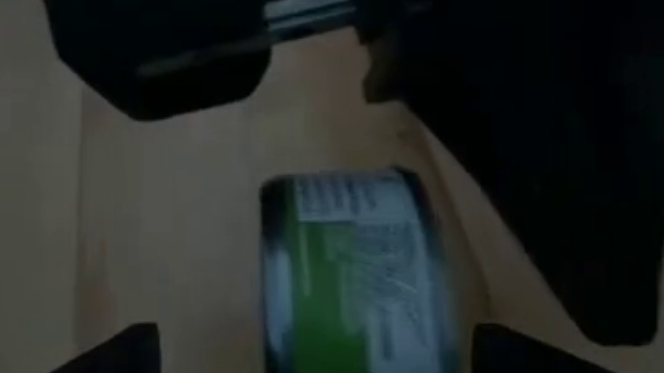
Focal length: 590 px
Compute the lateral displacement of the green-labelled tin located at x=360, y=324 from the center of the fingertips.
0.7 centimeters to the right
